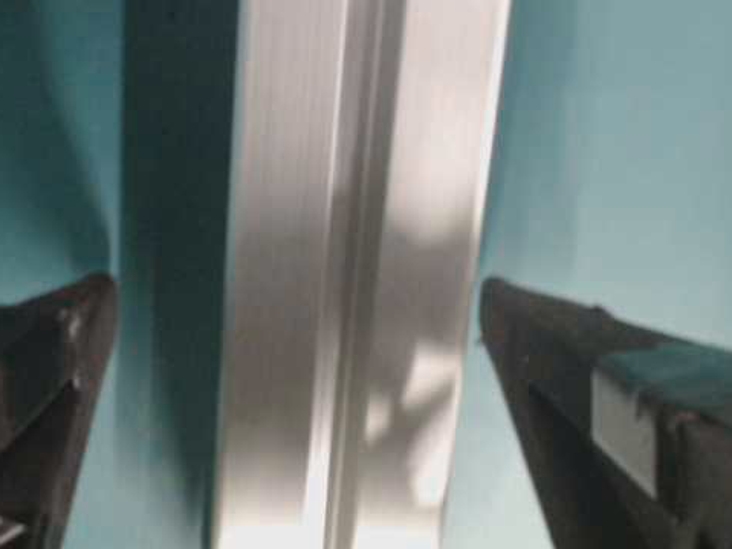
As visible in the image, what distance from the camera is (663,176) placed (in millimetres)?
156

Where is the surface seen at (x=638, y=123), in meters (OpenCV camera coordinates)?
(0.042, -0.024, 0.153)

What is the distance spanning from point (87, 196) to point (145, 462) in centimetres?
4.7

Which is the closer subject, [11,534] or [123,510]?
[11,534]

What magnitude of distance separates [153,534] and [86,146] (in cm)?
6.8

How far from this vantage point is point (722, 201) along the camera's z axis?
158 millimetres

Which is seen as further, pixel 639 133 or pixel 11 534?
pixel 639 133

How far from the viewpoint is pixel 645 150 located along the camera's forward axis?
154 millimetres

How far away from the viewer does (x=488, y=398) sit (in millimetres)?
173

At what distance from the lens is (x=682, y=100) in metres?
0.15

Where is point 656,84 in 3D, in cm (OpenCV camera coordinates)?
(4.5, -2.9, 15.2)

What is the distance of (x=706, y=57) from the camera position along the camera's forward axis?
0.15m

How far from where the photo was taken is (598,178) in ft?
0.51

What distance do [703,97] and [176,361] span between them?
0.09 m

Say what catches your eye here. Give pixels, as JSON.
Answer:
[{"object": "rail", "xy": [364, 196]}]

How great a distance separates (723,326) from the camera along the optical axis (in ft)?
0.54
